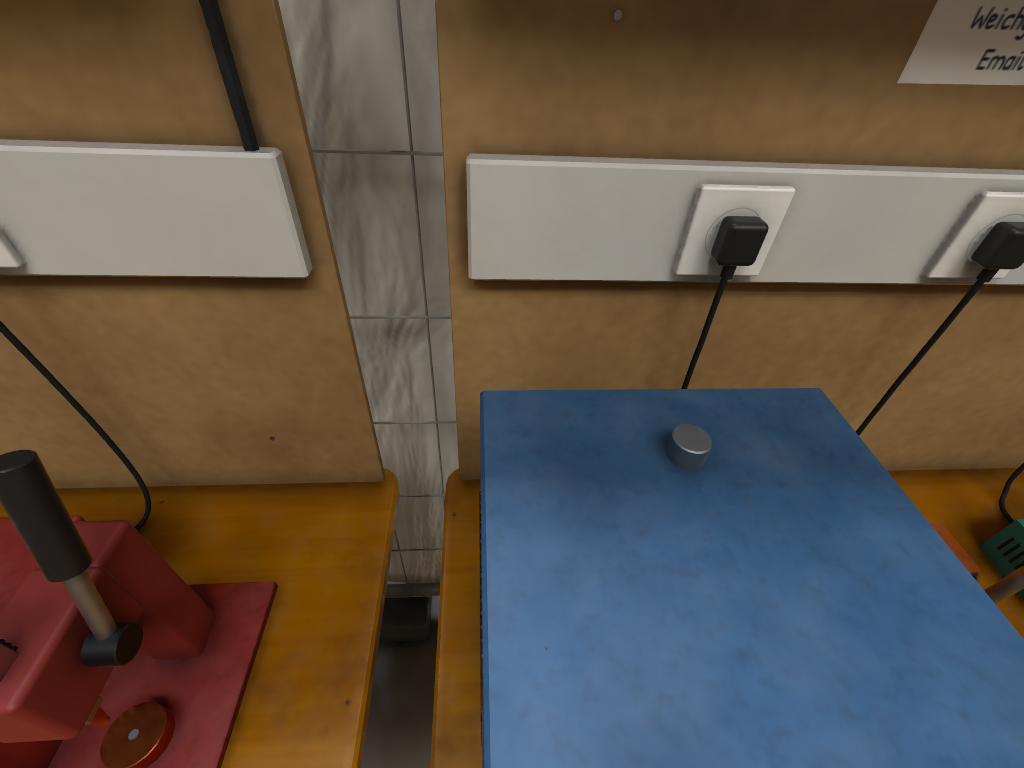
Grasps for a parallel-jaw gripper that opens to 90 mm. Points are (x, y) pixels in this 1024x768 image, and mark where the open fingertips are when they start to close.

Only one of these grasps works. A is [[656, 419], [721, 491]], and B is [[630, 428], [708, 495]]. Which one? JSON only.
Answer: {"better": "A", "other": "slips"}

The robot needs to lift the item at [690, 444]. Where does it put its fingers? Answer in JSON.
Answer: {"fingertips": [[653, 438], [719, 468]]}

